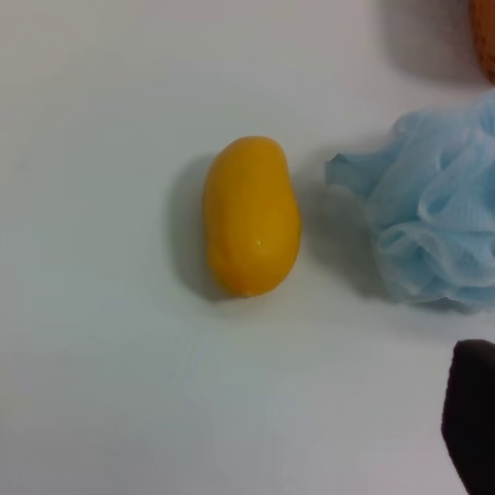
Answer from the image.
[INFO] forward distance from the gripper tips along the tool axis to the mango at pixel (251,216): 180 mm
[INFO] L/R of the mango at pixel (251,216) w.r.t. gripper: Right
